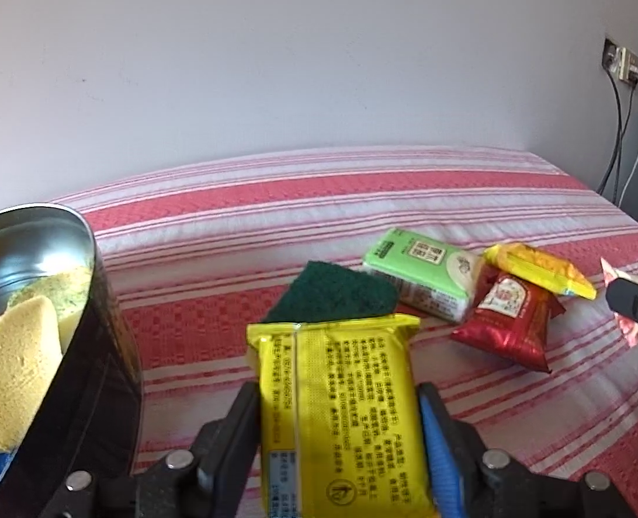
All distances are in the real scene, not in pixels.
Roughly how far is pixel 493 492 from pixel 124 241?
293 millimetres

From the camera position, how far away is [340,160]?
411 millimetres

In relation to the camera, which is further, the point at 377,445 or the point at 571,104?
the point at 571,104

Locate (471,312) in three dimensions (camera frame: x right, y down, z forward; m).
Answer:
(0.084, 0.028, 0.184)

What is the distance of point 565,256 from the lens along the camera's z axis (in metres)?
0.26

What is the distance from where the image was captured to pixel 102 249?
0.836ft

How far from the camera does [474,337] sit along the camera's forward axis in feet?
0.56

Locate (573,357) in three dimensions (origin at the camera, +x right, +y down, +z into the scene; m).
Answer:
(0.153, 0.055, 0.169)

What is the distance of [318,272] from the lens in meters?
0.18

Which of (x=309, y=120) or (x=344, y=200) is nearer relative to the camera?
(x=344, y=200)

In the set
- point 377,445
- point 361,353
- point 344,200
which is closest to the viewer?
point 377,445

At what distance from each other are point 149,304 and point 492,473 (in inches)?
7.97

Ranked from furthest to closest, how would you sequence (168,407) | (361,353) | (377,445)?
(168,407) > (361,353) > (377,445)

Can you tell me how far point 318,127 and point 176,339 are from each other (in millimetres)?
342

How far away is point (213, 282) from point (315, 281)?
0.261 feet

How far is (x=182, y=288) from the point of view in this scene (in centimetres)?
21.5

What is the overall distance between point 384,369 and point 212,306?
12.8 cm

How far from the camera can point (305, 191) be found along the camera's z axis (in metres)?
0.34

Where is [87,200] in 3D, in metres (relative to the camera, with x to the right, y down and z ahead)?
(-0.258, -0.073, 0.337)

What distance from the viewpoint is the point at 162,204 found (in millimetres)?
316

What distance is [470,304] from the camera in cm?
18.1

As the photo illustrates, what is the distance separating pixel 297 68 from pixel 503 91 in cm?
33.3

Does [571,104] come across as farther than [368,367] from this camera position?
Yes
